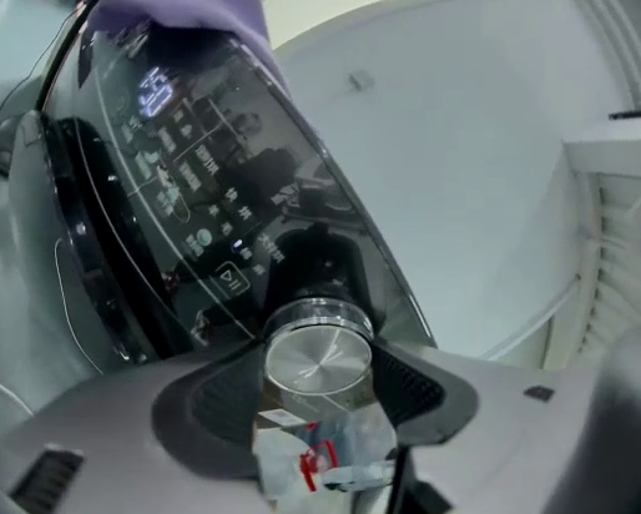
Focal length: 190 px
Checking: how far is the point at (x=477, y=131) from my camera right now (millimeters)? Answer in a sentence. Measured from the camera, the point at (x=477, y=131) is 623 mm away.
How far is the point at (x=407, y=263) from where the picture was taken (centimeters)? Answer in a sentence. The depth of the point at (x=407, y=263) is 87.5 cm.
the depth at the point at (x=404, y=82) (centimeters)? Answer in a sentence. The distance from the camera to the point at (x=404, y=82) is 59.6 cm.
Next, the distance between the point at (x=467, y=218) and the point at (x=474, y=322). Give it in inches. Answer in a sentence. The point at (x=467, y=218) and the point at (x=474, y=322) sit about 27.1 in from each other.
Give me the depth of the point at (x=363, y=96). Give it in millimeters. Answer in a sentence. The point at (x=363, y=96) has a depth from the camera of 642 mm.
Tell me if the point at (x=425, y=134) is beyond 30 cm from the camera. Yes.
